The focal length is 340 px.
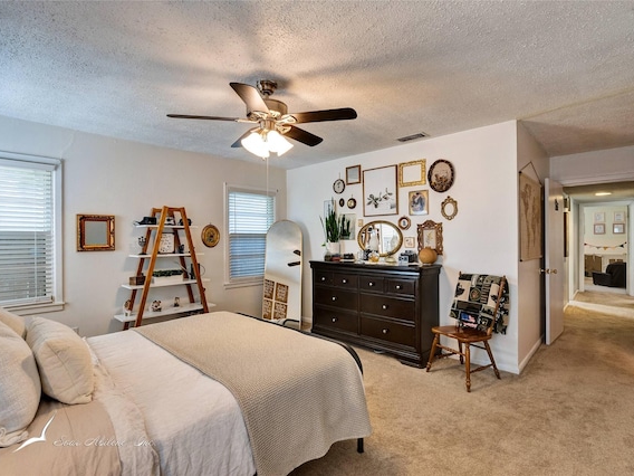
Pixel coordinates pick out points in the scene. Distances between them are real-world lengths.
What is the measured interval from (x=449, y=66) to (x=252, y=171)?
3.26 m

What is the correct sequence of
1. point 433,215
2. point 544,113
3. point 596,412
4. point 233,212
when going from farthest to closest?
point 233,212 → point 433,215 → point 544,113 → point 596,412

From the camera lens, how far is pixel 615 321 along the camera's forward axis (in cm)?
492

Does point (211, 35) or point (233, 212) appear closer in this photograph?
point (211, 35)

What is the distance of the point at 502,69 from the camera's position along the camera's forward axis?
2111 millimetres

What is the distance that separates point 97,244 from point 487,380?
13.1 feet

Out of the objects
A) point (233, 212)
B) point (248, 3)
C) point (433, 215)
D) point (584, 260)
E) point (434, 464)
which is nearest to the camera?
point (248, 3)

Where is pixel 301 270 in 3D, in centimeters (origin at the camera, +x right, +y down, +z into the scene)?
(-21, 48, 488)

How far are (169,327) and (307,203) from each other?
2.92 m

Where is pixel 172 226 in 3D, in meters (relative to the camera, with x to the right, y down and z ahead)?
(-1.62, -0.13, 3.84)

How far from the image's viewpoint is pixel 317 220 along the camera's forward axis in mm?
4901

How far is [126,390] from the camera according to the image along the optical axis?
1.52 meters

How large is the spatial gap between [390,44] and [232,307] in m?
3.71

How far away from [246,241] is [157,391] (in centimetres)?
335

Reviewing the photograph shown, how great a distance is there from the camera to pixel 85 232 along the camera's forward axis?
3.46 meters

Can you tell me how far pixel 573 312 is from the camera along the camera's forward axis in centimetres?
560

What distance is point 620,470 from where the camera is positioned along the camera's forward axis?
1.80m

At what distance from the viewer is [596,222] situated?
344 inches

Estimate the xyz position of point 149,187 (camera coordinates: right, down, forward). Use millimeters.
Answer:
(-1899, -576, 3885)

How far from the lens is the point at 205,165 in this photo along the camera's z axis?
435 cm

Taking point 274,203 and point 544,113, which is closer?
point 544,113

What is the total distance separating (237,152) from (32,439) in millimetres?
3585

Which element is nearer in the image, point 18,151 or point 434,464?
point 434,464
